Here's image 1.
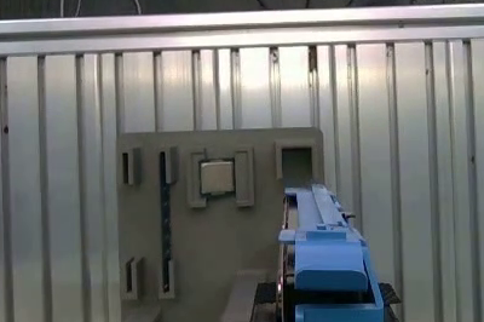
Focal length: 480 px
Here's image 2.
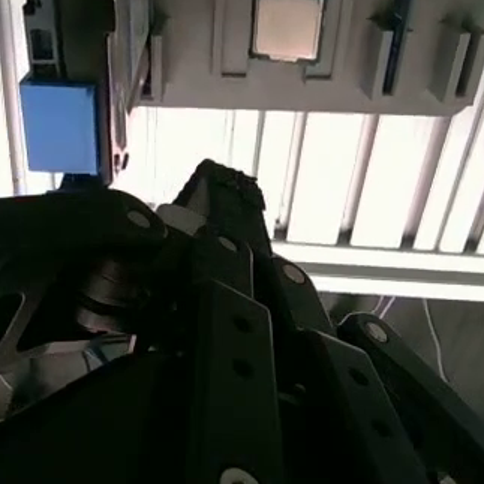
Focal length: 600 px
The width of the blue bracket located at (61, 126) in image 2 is 2.1 cm.
